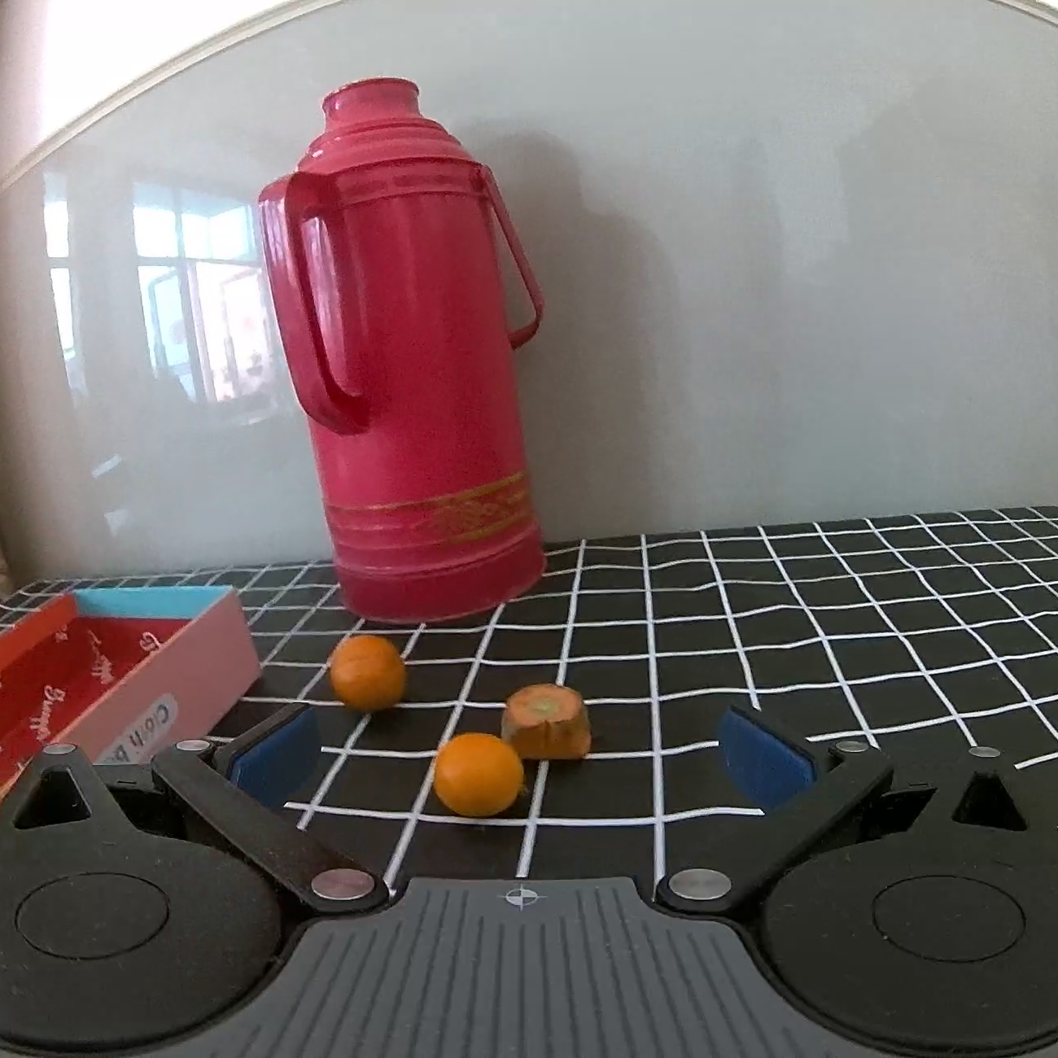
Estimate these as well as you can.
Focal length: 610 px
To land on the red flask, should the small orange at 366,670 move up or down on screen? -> up
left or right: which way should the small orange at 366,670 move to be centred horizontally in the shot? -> right
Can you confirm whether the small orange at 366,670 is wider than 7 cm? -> No
